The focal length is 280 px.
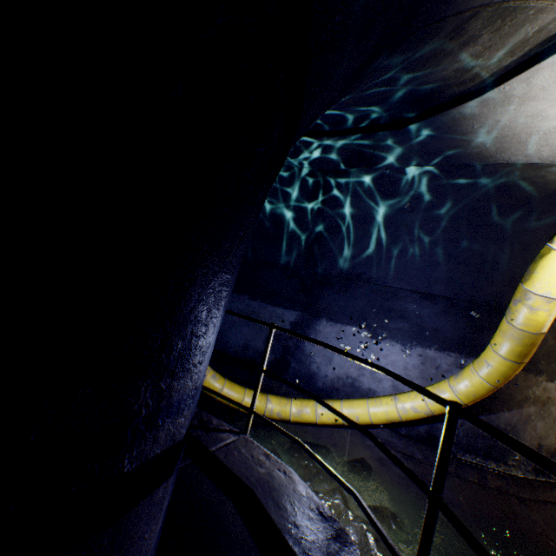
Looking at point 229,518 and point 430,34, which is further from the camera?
point 229,518

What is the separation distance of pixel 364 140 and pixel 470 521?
530 centimetres

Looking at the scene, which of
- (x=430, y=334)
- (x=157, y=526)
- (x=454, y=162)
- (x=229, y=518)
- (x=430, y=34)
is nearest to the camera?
(x=157, y=526)

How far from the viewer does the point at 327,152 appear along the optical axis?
4.04 m

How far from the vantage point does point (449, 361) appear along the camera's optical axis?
4734 mm

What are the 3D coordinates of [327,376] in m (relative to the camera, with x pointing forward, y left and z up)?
(5.77, -1.02, -2.05)

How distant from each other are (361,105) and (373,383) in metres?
4.61

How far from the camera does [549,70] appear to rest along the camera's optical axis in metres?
2.12

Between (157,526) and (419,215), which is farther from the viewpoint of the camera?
(419,215)

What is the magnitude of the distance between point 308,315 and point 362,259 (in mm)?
1685

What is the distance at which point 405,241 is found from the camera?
4.98 m

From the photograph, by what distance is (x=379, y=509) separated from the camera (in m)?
3.48

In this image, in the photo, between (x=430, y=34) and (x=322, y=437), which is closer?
(x=430, y=34)

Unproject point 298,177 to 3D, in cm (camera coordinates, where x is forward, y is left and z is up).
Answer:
(510, -37, 184)

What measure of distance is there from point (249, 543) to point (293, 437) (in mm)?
995

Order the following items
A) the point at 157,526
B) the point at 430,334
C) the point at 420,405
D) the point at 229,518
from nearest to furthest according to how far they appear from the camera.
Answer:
the point at 157,526 < the point at 229,518 < the point at 420,405 < the point at 430,334

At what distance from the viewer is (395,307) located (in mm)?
5277

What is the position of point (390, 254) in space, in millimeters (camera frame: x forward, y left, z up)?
(5234, -2118, 433)

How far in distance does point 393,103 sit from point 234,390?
4.90 m

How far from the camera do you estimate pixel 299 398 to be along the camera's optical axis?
530 cm

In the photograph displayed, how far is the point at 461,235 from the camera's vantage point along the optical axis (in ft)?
14.5

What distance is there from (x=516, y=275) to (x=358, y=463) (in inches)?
152

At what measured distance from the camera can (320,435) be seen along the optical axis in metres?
5.05
